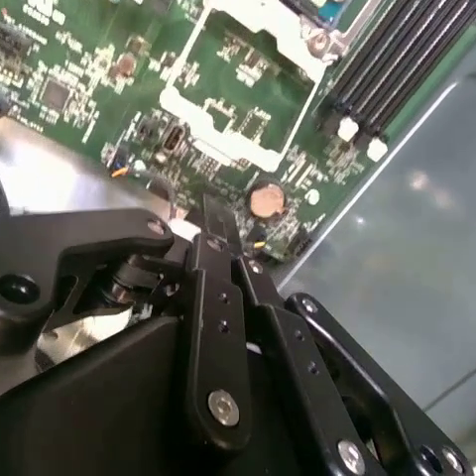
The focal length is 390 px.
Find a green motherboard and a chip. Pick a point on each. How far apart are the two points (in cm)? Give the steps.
Green motherboard: pixel (147, 63), depth ~ 18.6 cm
Chip: pixel (55, 96), depth ~ 18.9 cm
Difference in the image plane ~ 4.7 cm
Depth difference = 18.9 - 18.6 = 0.3 cm
Total distance = sqrt(difference in the image plane**2 + depth difference**2) = sqrt(4.7**2 + 0.3**2) = 4.7 cm
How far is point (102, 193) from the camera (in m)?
0.233
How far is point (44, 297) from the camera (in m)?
0.068
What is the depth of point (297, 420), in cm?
7.4
